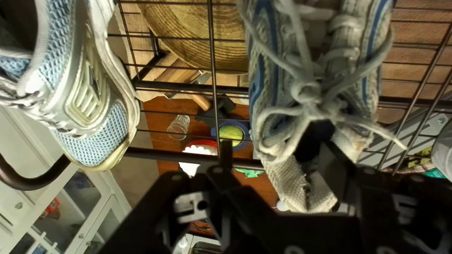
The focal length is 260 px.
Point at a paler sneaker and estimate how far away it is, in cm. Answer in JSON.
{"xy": [306, 91], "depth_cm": 13.1}
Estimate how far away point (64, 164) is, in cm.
33.0
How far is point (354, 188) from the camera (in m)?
0.11
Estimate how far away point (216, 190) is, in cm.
10.9
